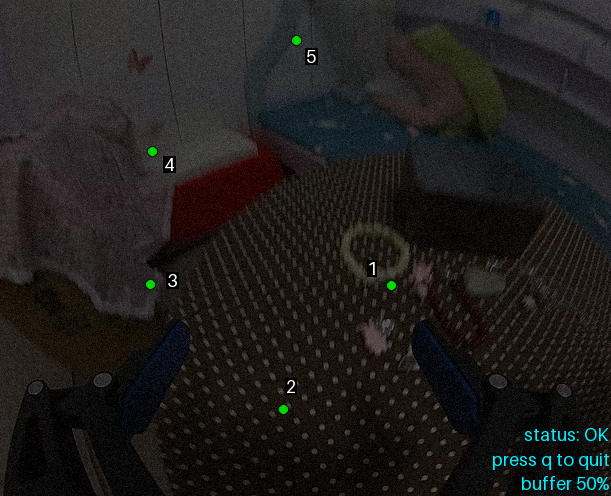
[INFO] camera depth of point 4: 113.3 cm
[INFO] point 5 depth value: 116.7 cm
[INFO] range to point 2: 15.6 cm
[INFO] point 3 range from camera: 69.9 cm
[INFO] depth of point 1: 22.3 cm
